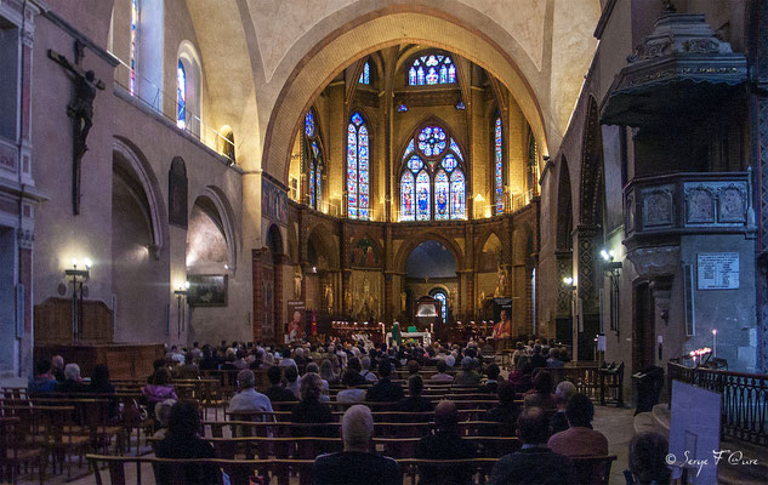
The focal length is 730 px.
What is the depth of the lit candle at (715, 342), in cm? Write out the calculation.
Edge pixels: (714, 328), (714, 356)
Real span: about 36.6 cm
Span in the image = 356 - 328 = 28 px
Distance from the camera = focal length * real span / span in the image = 730 * 36.6 / 28 = 954.2 cm
